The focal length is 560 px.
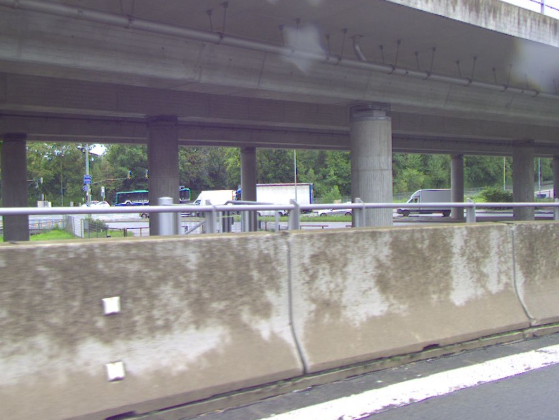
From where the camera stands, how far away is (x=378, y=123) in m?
17.1

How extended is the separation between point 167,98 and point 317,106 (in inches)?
319

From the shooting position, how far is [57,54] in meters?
9.94

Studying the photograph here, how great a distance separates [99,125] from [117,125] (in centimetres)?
104

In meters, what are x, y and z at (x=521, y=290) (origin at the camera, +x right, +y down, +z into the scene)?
(2.47, 0.80, 6.39)

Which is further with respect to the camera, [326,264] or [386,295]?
[386,295]

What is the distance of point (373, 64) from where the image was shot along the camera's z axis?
14211 millimetres

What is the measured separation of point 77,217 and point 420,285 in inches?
1771

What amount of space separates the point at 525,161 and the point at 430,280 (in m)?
37.2

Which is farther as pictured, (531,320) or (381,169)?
(381,169)

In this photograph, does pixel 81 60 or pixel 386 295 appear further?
pixel 81 60

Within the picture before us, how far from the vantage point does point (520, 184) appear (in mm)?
39752

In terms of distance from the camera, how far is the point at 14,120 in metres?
23.5

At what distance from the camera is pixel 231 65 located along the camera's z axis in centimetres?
1284

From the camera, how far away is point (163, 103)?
789 inches

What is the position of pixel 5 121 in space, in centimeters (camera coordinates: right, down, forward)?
(-1228, -382, 2328)

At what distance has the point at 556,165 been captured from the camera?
201 feet

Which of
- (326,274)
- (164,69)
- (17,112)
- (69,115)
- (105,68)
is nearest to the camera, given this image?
(326,274)

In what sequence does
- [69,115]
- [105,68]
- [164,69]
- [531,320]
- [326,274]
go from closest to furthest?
[326,274], [531,320], [105,68], [164,69], [69,115]

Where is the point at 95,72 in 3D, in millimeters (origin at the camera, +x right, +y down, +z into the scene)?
(-3933, -2835, 11395)

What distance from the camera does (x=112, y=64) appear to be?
35.3 feet

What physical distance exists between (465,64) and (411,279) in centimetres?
1493

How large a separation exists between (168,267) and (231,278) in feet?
1.79
